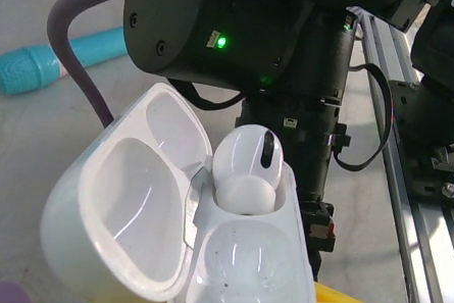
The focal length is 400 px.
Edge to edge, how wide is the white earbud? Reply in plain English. I'd say 1.6 cm.
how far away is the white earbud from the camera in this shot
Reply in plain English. It's roughly 9.1 cm from the lens.
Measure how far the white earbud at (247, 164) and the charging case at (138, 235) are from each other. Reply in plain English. Straight line: 3.2 cm.
